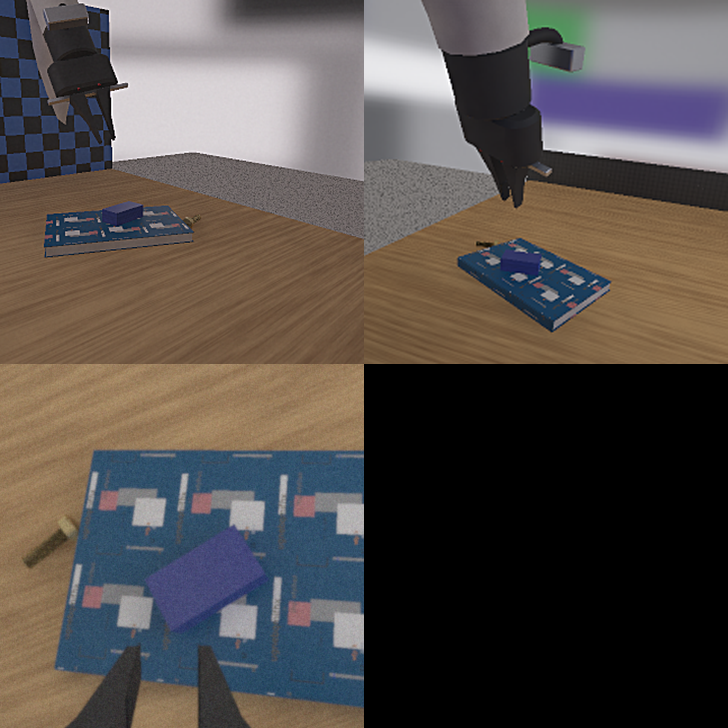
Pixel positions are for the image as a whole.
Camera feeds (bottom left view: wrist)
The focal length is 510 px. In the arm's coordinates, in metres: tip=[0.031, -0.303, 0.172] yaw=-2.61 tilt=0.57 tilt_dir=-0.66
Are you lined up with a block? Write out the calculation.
Block: pixel (205, 579)
Where the gripper would land: (232, 667)
Error right in the image ≈ -0.009 m
Error up in the image ≈ 0.045 m
Image right, in the arm's axes = (cos(yaw), sin(yaw)) = (cos(-2.61), sin(-2.61)) = (-0.862, -0.507)
Image up, in the arm's axes = (-sin(yaw), cos(yaw)) = (0.507, -0.862)
Move = error right * image right + error up * image up = -0.009 * (-0.862, -0.507) + 0.045 * (0.507, -0.862) = (0.031, -0.034) m
Target = tip + move = (0.031, -0.303) + (0.031, -0.034) = (0.062, -0.337) m
Distance to move = sqrt(0.031^2 + (-0.034)^2) = 0.046 m
Lined up (within 0.02 m)? 0.046 >= 0.02, so no
